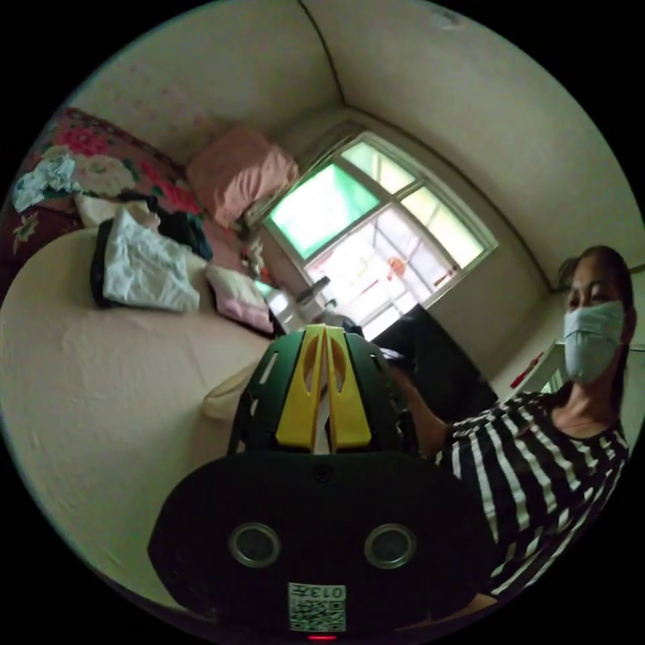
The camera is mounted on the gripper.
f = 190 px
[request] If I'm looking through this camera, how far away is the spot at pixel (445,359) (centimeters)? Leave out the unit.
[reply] 112.7
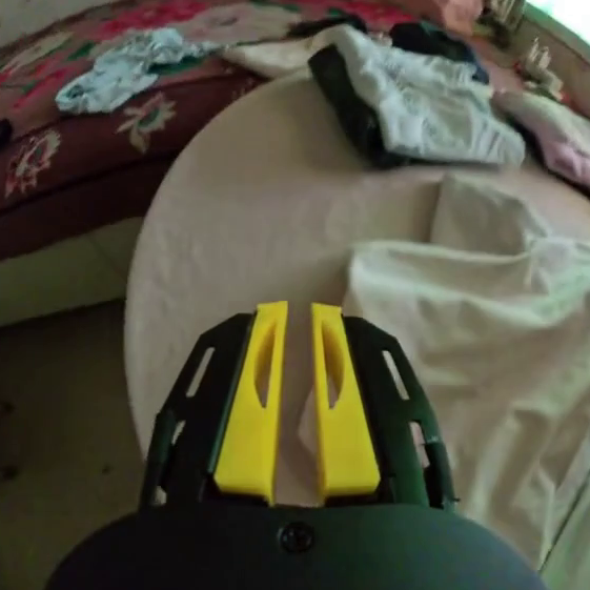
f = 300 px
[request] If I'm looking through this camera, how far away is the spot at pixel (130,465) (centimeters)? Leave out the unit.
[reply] 84.2
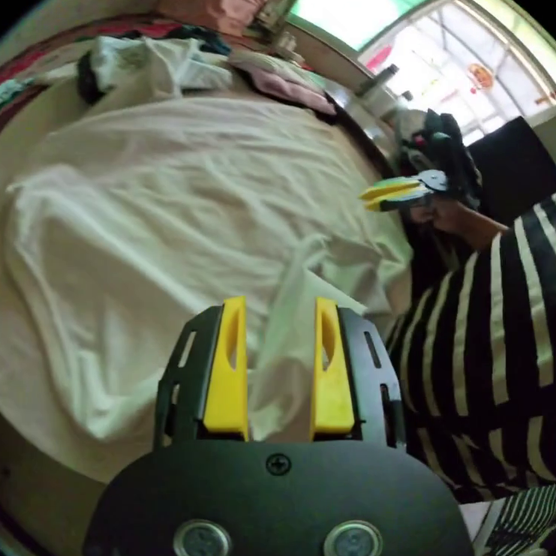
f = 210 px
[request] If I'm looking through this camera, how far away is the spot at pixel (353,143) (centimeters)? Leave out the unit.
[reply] 65.8
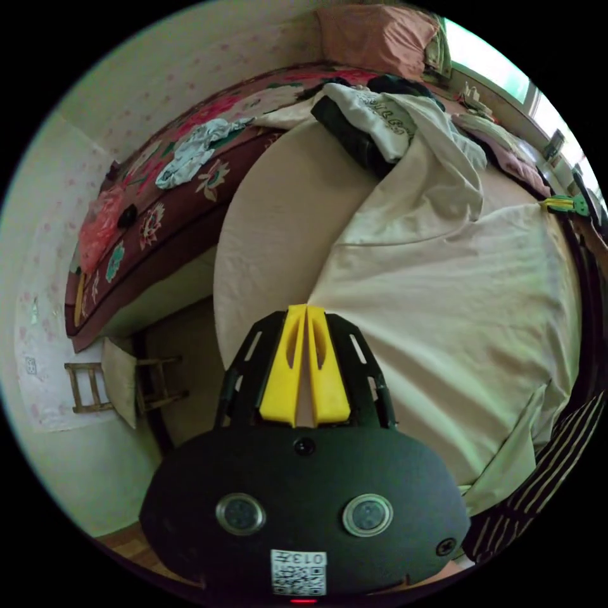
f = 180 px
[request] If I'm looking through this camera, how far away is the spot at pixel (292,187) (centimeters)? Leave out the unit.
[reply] 26.1
